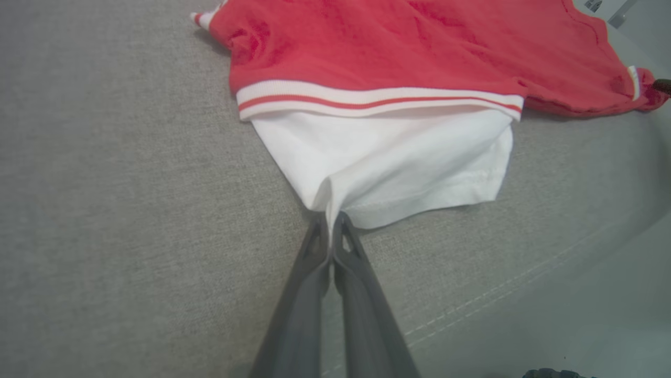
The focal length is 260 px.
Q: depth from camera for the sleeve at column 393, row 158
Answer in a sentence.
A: The camera is 11.4 cm from the sleeve at column 393, row 158.
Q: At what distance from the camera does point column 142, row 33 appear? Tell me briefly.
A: About 13.3 cm from the camera.
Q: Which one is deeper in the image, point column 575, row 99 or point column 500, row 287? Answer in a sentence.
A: Point column 575, row 99 sits farther back.
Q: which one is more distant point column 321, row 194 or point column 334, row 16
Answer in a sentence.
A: It would be point column 334, row 16.
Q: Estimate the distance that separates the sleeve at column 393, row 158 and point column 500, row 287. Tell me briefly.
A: Best guess: 9.8 cm.
